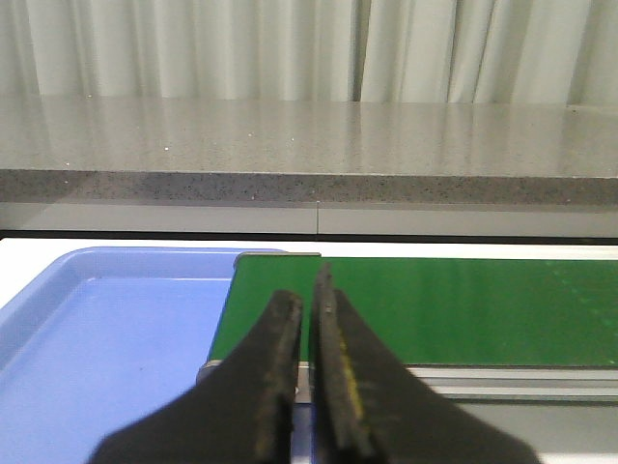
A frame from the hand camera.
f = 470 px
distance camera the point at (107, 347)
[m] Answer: 0.418
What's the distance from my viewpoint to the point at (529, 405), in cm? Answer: 34.9
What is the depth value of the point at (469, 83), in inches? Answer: 43.5
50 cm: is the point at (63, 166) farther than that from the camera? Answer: yes
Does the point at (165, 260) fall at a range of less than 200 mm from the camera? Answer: no
